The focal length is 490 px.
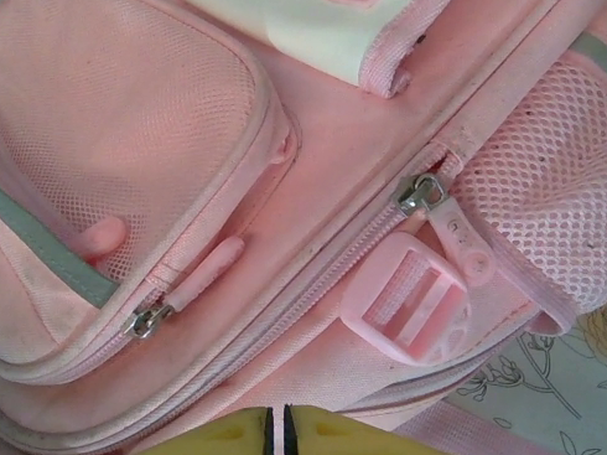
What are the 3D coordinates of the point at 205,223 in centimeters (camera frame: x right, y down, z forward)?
(-3.0, -0.1, 14.5)

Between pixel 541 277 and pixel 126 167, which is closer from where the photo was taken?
pixel 541 277

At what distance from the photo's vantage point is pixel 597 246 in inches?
5.28

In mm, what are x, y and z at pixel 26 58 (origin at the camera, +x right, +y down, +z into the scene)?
(-135, -82, 229)

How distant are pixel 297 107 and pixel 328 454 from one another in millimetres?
124

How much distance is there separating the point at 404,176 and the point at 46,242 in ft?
0.396

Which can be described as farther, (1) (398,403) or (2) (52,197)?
(2) (52,197)

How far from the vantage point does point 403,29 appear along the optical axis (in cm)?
15.2

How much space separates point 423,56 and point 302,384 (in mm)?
107

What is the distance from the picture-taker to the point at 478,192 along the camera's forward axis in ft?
0.467

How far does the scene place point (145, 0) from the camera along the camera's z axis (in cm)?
20.5

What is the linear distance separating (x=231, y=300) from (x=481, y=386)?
0.130 metres

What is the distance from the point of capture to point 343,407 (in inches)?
5.70

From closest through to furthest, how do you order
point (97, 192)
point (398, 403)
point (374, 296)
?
point (374, 296) → point (398, 403) → point (97, 192)

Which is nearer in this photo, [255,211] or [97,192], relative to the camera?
[255,211]

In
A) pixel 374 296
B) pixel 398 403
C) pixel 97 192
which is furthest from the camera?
pixel 97 192

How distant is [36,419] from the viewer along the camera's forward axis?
0.537ft

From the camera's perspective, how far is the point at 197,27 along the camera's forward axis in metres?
0.185

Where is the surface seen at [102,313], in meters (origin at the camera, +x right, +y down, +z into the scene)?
(-0.062, 0.026, 0.144)

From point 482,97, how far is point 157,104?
0.117m

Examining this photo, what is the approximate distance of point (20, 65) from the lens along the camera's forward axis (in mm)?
229

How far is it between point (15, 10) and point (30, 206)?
4.92 inches

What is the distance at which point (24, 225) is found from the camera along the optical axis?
0.166 meters
